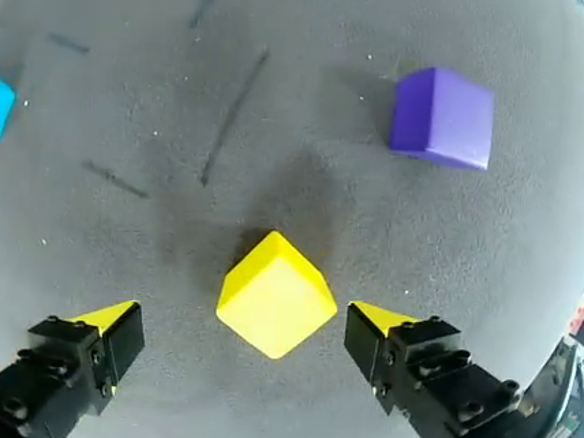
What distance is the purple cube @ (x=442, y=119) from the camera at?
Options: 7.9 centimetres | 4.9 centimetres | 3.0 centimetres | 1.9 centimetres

7.9 centimetres

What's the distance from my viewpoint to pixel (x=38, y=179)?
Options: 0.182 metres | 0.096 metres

0.096 metres

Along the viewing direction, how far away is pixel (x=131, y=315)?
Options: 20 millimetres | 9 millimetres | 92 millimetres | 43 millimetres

92 millimetres

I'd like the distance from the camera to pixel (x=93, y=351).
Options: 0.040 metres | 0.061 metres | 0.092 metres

0.061 metres

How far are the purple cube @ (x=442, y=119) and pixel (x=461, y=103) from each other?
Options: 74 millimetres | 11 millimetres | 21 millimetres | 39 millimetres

11 millimetres

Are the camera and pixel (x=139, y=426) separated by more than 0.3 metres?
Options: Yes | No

No

